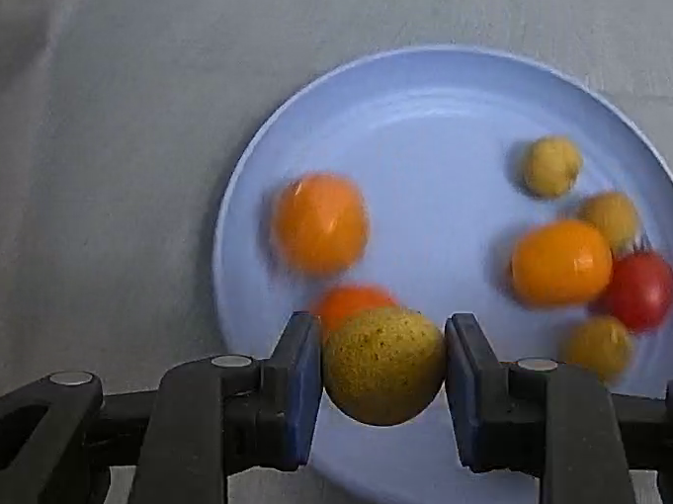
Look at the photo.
- object width the orange fruit at (317, 221): 36 millimeters
- d(the grey cloth at (48, 2), the blue plate at (433, 127)): 196 millimeters
- sensor-to-orange fruit at (317, 221) distance: 264 millimeters
- range to the grey cloth at (48, 2): 327 millimeters
